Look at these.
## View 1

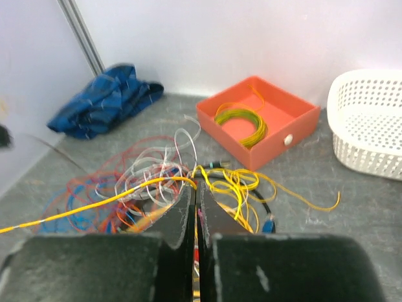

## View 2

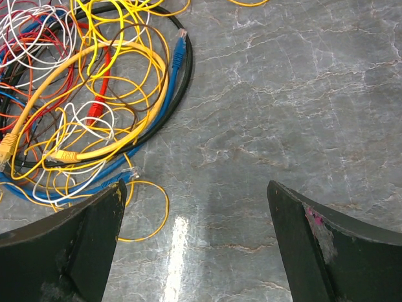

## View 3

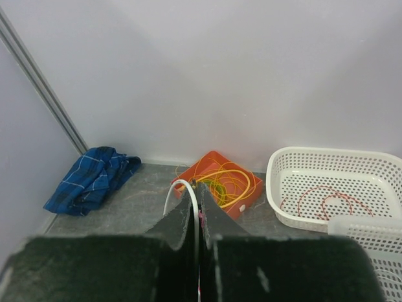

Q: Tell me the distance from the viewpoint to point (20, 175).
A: About 73.1 centimeters.
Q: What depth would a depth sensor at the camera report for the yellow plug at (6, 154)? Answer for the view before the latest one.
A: About 27.0 centimeters.
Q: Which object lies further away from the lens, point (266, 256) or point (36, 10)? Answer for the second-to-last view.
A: Point (36, 10).
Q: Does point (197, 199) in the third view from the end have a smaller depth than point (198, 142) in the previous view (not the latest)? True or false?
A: True.
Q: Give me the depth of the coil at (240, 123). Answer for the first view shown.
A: About 59.9 centimeters.
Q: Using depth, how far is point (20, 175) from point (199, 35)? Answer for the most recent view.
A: About 64.3 centimeters.
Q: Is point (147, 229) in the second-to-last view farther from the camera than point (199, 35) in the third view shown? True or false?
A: False.
